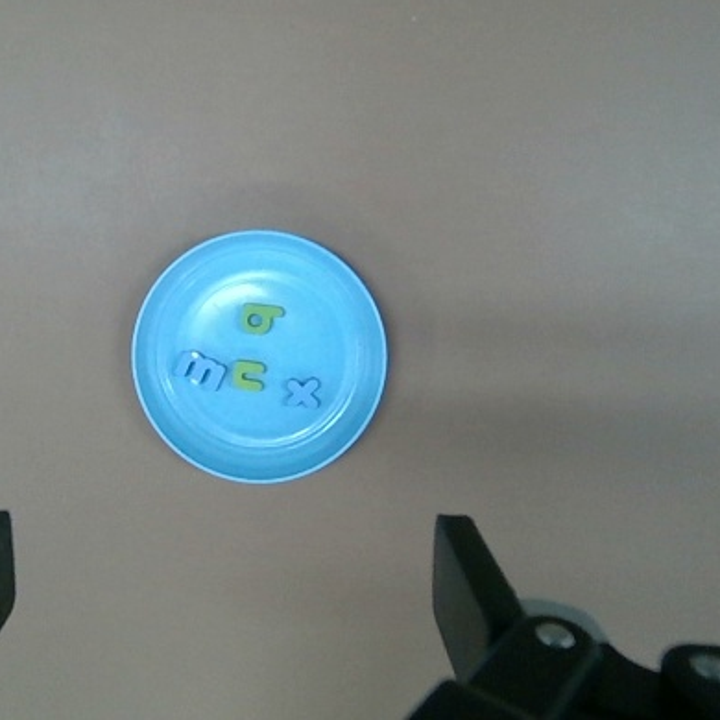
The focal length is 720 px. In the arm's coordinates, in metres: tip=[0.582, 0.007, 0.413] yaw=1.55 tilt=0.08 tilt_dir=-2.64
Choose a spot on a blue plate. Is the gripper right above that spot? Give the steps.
Blue plate: at (259, 333)
Spot straight below the gripper: (277, 351)
Gap right in the picture ≈ -0.014 m
Gap up in the picture ≈ 0.016 m
Picture right, in the arm's axes = (cos(yaw), sin(yaw)) = (cos(1.55), sin(1.55)) = (0.021, 1.000)
Picture up, in the arm's axes = (-sin(yaw), cos(yaw)) = (-1.000, 0.021)
Move = gap right · picture right + gap up · picture up = -0.014 · (0.021, 1.000) + 0.016 · (-1.000, 0.021) = (-0.016, -0.014) m
Goal = tip + move = (0.582, 0.007) + (-0.016, -0.014) = (0.566, -0.007) m
Distance to move = √((-0.016)² + (-0.014)²) = 0.021 m
Lined up (within 0.02 m)? 0.021 ≥ 0.02, so no
